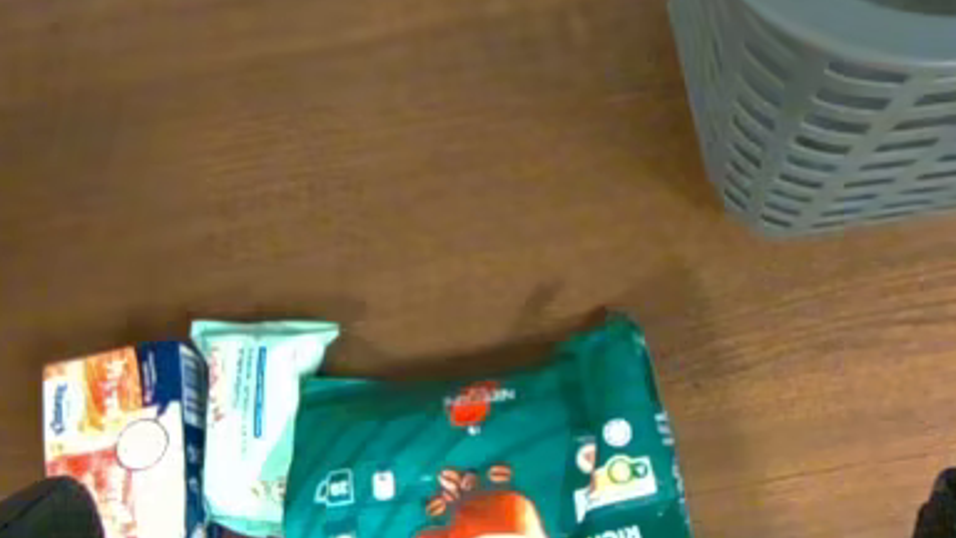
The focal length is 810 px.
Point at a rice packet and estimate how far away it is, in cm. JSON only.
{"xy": [262, 354], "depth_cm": 44.6}
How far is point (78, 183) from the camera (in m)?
0.55
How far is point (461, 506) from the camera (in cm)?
39.1
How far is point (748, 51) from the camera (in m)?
0.29
